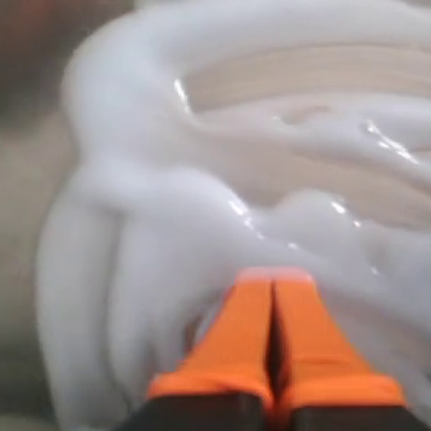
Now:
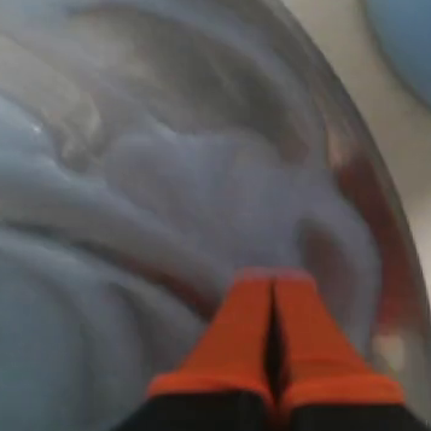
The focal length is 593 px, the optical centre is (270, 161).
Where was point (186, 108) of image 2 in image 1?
out of view
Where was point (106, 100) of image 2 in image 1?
out of view
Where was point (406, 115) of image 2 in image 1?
out of view
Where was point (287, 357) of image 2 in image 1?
on the gripper
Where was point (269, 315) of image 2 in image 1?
on the gripper
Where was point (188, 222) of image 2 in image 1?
out of view
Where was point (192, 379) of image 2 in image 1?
on the gripper
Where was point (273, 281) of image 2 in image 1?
on the gripper
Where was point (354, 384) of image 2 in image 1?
on the gripper
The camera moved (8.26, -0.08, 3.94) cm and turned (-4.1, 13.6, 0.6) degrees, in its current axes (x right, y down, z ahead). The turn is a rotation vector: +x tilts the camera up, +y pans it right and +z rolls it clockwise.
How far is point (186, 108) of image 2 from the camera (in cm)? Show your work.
In image 1: out of view, so can't triangulate
Depth by eye ≈ 12.0 cm
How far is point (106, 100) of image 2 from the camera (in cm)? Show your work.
In image 1: out of view, so can't triangulate
Depth by eye ≈ 11.6 cm
